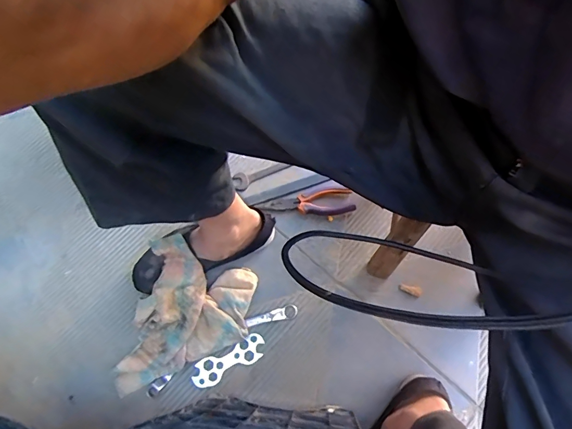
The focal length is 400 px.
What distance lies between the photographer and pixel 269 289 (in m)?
0.696

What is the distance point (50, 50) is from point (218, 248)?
49.4cm

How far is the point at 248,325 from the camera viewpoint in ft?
2.217

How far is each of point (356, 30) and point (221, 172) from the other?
0.239 meters

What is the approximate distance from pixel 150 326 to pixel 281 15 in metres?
0.526

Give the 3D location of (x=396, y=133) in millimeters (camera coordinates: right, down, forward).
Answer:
(104, -76, 372)

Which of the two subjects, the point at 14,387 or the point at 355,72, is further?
the point at 14,387

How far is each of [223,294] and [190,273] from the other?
0.214 feet

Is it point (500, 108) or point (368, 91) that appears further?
point (368, 91)

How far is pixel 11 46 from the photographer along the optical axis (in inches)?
5.59

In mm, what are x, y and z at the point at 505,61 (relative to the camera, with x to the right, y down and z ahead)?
(129, -90, 231)

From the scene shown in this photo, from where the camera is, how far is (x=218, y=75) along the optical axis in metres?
0.303

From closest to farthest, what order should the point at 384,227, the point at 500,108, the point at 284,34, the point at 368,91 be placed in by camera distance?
the point at 500,108 < the point at 284,34 < the point at 368,91 < the point at 384,227

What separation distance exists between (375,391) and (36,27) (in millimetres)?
652

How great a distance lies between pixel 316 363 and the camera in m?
0.662

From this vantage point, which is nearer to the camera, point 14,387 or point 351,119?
point 351,119

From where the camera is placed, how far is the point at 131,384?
2.168ft

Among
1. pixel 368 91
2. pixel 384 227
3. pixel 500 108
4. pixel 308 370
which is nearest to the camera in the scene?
pixel 500 108

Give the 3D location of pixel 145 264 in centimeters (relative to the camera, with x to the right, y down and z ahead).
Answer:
(-24.0, 8.6, 69.4)

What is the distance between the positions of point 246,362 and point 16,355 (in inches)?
15.24

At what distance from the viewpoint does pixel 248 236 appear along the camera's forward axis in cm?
67.1

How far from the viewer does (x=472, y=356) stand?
0.649 m

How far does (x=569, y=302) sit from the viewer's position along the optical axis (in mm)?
302
